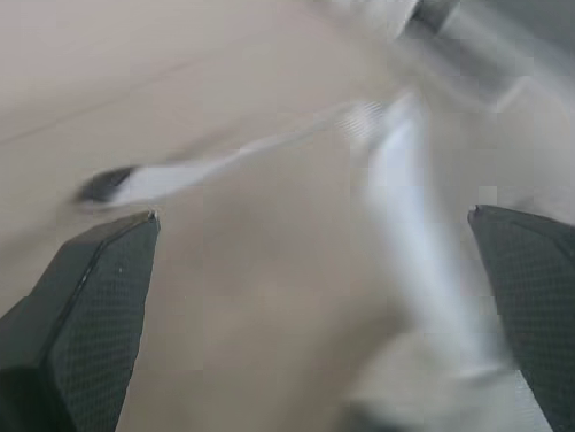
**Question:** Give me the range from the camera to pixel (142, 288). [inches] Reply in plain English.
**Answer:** Close to 3.6 inches.

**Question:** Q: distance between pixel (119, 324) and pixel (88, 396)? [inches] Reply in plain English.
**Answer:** My estimate is 0.6 inches.

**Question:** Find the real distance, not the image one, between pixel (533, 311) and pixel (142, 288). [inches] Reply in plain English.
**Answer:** Somewhere around 2.9 inches.

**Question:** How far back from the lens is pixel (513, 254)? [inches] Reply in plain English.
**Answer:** Pixel (513, 254) sits about 3.4 inches away.

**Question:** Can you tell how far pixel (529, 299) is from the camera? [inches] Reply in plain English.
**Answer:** Depth: 3.2 inches.

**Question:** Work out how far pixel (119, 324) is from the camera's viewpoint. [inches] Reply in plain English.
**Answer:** About 3.0 inches from the camera.

